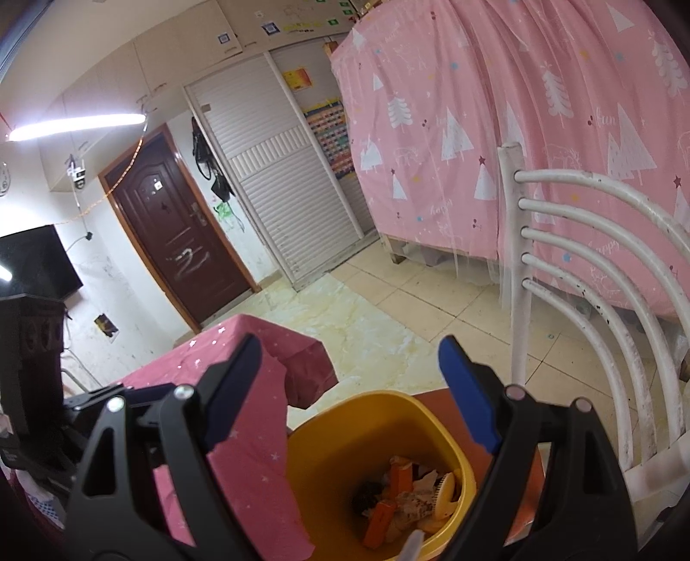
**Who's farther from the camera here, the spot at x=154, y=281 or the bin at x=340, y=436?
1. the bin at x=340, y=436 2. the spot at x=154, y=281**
2. the spot at x=154, y=281

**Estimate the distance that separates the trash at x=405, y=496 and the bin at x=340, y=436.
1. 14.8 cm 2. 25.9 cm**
1. 14.8 cm

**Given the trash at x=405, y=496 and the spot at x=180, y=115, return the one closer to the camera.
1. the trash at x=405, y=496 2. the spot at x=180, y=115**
1. the trash at x=405, y=496

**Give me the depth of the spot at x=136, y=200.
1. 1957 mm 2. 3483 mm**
1. 1957 mm

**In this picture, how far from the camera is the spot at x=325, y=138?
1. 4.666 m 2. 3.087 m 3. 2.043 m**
3. 2.043 m

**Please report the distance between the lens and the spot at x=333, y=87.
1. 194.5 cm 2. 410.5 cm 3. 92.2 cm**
1. 194.5 cm

